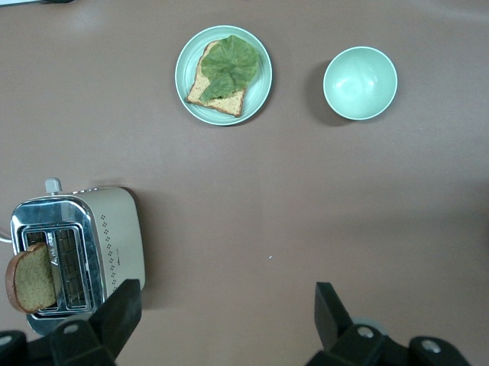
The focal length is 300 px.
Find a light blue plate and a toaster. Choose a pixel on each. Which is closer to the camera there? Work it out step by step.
Light blue plate: at (260, 85), depth ~ 60.3 cm
Toaster: at (89, 229), depth ~ 48.8 cm
Compare the depths: 48.8 < 60.3
Answer: toaster
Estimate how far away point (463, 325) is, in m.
0.62
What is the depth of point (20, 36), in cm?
64.9
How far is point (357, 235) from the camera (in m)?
0.62
